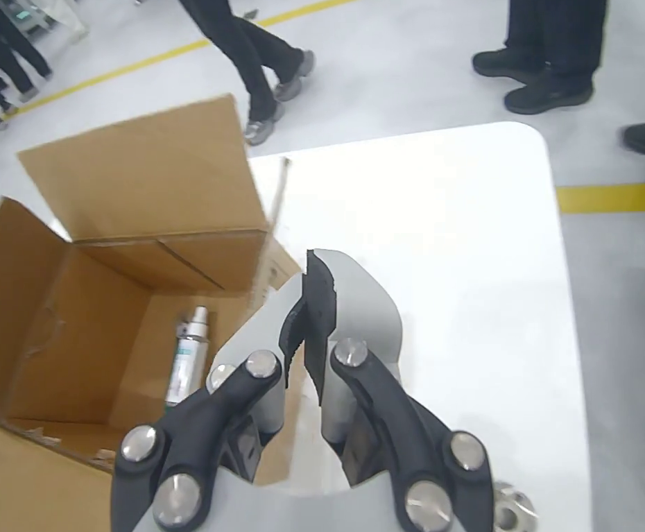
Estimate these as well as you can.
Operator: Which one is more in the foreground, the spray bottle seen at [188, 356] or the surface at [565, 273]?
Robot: The surface at [565, 273]
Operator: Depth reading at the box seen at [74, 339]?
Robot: About 416 millimetres
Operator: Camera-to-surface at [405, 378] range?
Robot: About 379 millimetres
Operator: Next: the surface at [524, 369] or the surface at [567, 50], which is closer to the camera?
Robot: The surface at [524, 369]
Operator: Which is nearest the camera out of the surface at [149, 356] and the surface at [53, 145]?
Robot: The surface at [53, 145]
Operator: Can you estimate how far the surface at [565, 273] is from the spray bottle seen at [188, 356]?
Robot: About 476 millimetres
